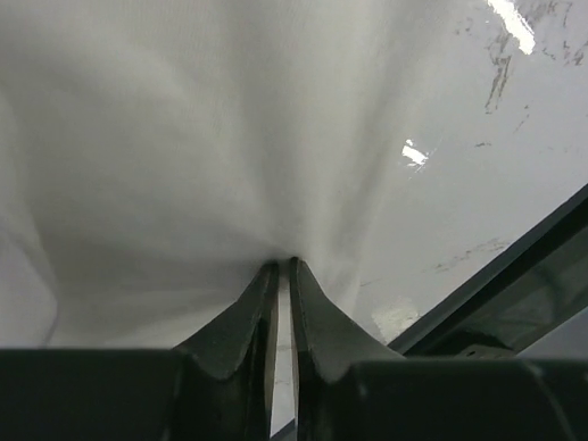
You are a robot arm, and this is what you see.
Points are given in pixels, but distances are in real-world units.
range point (562, 205) to point (268, 10) = 17 centimeters
point (268, 10)/point (422, 150) farther from lens = Point (422, 150)
distance point (203, 43) to point (422, 150) = 8 centimeters
3D distance between point (574, 350) and point (337, 174) = 36 centimeters
point (562, 205) distance from viewpoint = 20 centimeters
point (337, 174) observed depth = 13 centimeters
estimated depth of point (203, 43) = 9 centimeters
